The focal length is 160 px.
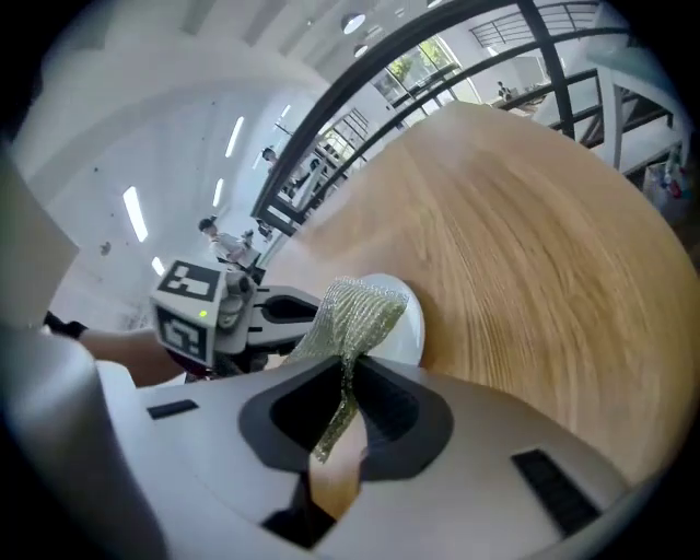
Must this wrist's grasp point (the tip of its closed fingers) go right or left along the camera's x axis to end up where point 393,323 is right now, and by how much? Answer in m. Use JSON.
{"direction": "right", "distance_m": 0.037}

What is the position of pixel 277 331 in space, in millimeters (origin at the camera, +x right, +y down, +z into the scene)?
(-74, 55, 153)

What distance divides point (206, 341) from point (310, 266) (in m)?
0.342

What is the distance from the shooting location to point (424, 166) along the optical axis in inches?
10.25

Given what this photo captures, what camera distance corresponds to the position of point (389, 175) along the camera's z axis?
0.344 metres

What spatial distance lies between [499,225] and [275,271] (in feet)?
2.607

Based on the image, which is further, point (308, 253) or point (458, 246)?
point (308, 253)

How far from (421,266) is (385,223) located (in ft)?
0.398

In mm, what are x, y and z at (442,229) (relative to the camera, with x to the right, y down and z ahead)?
(111, -58, 182)

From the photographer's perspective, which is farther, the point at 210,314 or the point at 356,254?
the point at 356,254

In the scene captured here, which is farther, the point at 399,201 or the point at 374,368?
the point at 399,201

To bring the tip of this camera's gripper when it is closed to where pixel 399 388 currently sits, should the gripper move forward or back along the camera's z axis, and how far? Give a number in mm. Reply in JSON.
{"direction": "back", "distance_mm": 41}

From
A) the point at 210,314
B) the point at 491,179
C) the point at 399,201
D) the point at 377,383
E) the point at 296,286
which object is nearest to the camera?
the point at 377,383

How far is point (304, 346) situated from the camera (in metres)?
0.123

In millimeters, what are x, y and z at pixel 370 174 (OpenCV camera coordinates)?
(55, -301, 436)

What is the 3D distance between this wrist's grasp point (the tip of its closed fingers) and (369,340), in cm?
2.1

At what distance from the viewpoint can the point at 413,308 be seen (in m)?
0.160

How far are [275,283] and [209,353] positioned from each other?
57.8cm

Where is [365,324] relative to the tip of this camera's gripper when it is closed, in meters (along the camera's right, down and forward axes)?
(0.017, -0.020, 0.006)

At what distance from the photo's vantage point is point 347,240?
1.141 feet

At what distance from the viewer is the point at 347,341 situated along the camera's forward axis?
113mm

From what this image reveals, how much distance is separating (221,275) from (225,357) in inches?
3.14

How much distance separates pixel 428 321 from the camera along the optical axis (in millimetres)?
151

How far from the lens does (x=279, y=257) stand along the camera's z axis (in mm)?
828

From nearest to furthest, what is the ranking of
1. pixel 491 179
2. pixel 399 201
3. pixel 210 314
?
pixel 210 314 → pixel 491 179 → pixel 399 201

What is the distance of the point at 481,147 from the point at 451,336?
0.282 m

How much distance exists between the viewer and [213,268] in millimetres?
143
